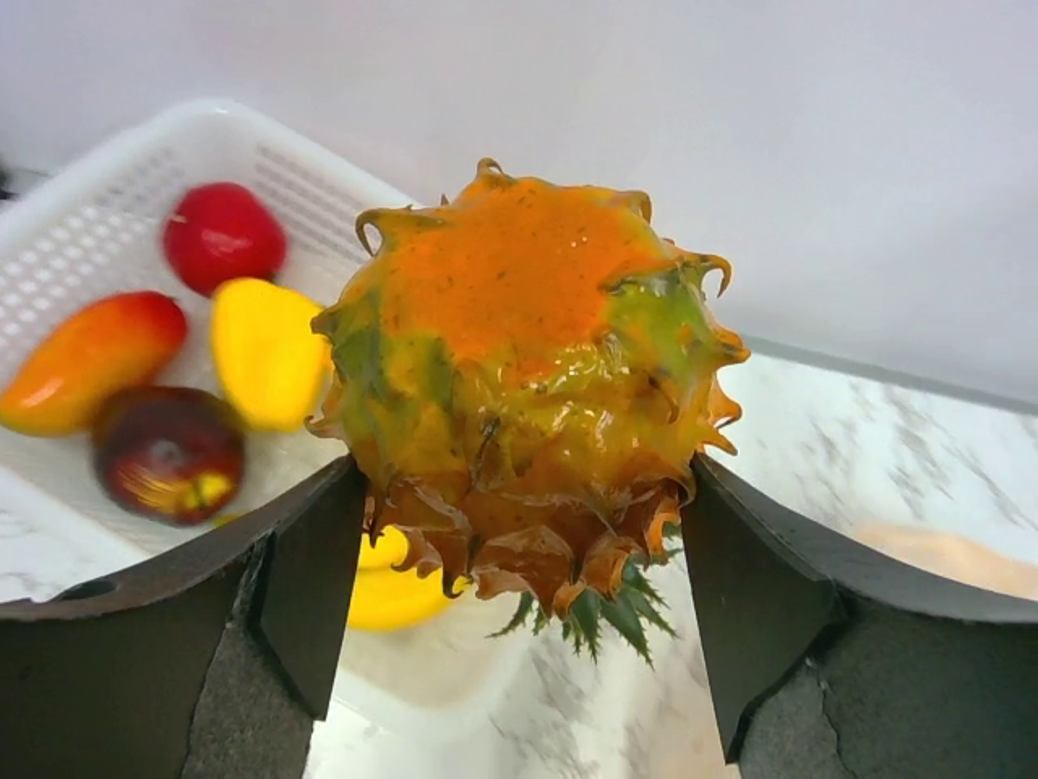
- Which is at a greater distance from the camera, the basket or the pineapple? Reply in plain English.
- The basket is the farther one.
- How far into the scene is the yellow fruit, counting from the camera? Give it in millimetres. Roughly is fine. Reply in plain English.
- Somewhere near 375 mm.
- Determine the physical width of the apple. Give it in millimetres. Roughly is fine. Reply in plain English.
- 71 mm wide.
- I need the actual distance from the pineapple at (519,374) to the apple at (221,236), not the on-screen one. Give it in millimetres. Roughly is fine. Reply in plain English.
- Looks like 349 mm.
